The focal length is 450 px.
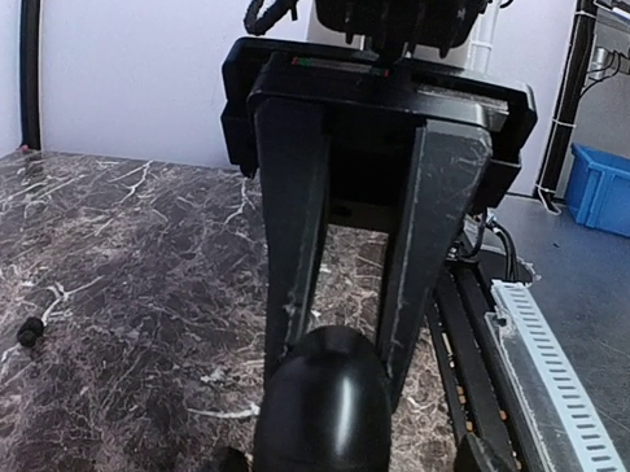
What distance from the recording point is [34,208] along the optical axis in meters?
0.51

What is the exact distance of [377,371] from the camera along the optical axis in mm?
91

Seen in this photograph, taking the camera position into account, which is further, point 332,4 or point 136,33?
point 136,33

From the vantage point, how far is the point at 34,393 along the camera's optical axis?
10.04 inches

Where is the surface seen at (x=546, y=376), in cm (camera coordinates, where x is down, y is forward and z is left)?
(11.9, 32.4, -19.1)

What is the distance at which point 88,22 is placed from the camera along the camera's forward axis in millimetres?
691

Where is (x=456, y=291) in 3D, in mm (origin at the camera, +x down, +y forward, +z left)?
(58, 445, -147)

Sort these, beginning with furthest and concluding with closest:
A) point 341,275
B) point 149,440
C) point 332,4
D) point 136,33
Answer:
point 136,33 → point 341,275 → point 149,440 → point 332,4

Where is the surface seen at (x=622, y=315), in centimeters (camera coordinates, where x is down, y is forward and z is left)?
(9.3, 41.6, -34.8)

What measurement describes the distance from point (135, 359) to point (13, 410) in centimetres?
10.1

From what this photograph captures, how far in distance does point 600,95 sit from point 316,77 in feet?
3.20

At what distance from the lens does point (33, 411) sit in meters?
0.24

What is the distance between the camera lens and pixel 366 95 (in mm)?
120

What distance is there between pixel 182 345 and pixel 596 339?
0.39 metres

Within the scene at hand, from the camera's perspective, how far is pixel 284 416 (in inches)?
3.11

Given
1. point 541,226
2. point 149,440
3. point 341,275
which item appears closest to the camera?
point 149,440

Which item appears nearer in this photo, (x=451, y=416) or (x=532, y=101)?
(x=532, y=101)

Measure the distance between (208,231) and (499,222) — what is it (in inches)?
16.46

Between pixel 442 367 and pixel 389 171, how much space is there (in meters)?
0.24

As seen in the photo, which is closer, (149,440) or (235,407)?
(149,440)

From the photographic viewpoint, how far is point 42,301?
0.35m

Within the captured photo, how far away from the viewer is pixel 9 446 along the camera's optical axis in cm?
21.2

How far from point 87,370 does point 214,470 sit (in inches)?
10.23
